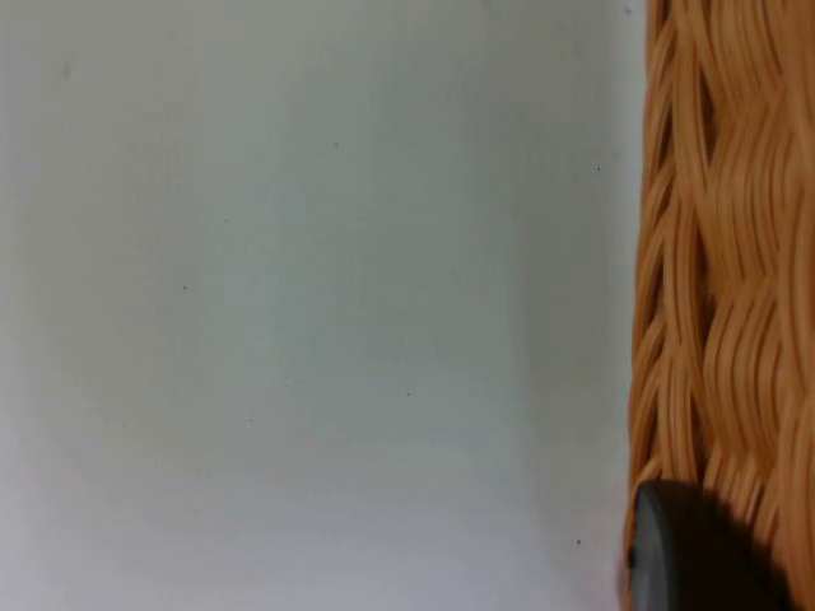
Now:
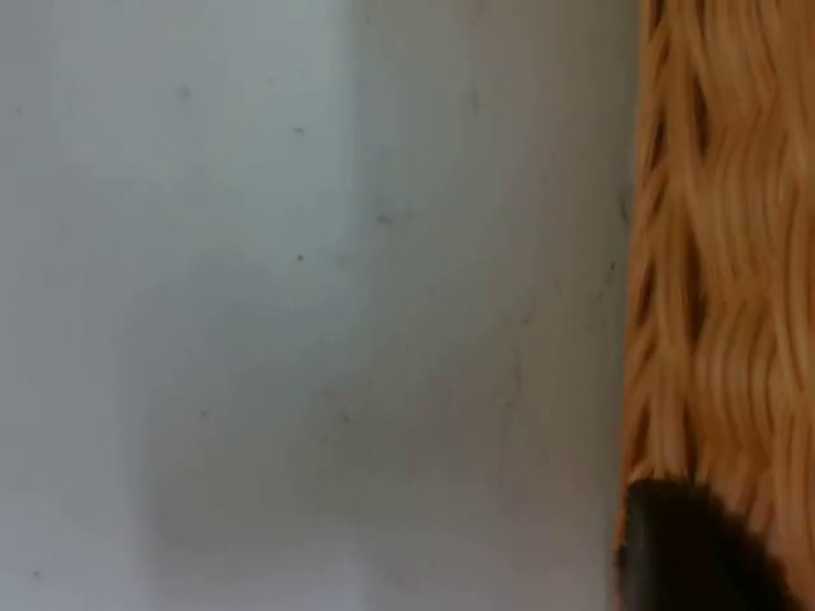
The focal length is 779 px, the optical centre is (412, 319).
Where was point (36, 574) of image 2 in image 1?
out of view
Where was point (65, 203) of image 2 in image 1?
out of view
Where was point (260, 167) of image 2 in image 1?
out of view
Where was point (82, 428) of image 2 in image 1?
out of view
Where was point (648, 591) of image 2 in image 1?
on the gripper
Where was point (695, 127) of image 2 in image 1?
moved
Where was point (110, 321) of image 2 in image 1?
out of view
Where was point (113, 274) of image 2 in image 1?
out of view
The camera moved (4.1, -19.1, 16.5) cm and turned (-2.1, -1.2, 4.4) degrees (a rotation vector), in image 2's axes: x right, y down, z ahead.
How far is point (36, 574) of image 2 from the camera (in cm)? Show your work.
Match in image 1: out of view, so can't triangulate
Depth by eye ≈ 11.6 cm
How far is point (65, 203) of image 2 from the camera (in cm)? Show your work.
Match in image 1: out of view, so can't triangulate
Depth by eye ≈ 11.7 cm
